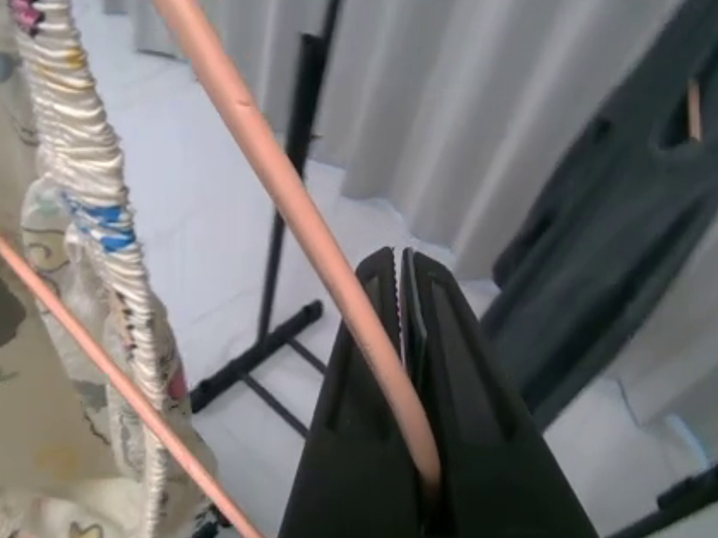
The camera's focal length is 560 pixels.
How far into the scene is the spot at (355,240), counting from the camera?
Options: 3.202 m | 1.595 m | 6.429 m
1.595 m
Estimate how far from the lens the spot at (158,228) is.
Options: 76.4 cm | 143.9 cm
143.9 cm
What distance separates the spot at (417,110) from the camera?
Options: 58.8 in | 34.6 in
58.8 in
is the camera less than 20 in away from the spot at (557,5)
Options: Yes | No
No
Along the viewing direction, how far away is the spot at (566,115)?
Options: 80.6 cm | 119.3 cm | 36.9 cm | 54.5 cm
119.3 cm
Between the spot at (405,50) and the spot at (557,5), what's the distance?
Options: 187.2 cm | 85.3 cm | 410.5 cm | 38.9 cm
38.9 cm
